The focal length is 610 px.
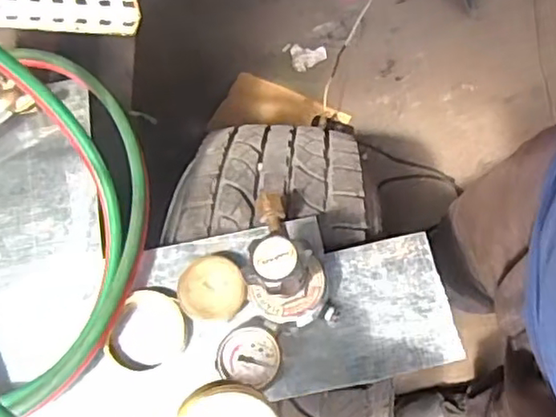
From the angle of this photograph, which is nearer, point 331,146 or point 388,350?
point 388,350

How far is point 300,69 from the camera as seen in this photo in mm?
1536

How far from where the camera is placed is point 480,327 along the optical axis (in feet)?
4.41

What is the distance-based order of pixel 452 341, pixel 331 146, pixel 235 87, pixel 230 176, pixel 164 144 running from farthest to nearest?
pixel 235 87, pixel 164 144, pixel 331 146, pixel 230 176, pixel 452 341

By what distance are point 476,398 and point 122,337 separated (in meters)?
0.66

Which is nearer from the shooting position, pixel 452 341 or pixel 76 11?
pixel 452 341

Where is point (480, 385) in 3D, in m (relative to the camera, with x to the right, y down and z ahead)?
(0.349, 0.305, 1.046)

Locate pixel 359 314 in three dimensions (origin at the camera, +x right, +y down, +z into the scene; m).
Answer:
(0.082, 0.106, 0.609)

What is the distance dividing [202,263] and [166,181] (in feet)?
2.63

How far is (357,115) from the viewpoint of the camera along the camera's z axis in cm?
151.0

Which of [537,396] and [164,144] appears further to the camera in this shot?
[164,144]

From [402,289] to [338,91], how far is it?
0.98m

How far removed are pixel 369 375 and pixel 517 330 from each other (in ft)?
0.50

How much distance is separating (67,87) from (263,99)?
2.778 ft

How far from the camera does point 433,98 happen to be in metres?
1.54

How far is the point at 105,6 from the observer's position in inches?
30.35

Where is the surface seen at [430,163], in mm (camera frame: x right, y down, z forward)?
(372, -111, 1482)

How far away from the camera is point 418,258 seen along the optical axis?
618mm

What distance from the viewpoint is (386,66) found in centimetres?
155.9

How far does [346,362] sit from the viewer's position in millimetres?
598

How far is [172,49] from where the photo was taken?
5.049 feet

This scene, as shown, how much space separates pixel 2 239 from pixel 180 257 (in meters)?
0.20

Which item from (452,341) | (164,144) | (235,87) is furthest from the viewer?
(235,87)
